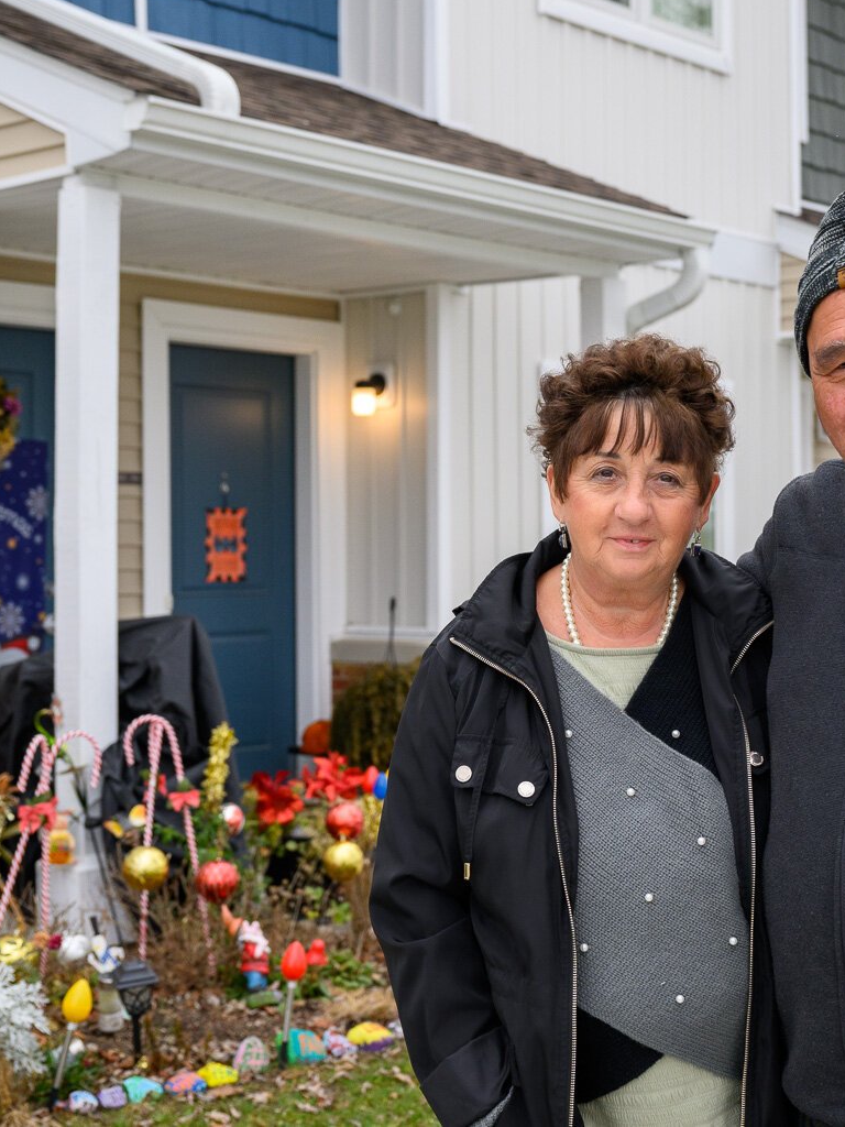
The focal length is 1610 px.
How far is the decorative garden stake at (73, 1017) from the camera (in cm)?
396.9
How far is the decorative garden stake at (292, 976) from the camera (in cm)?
434.4
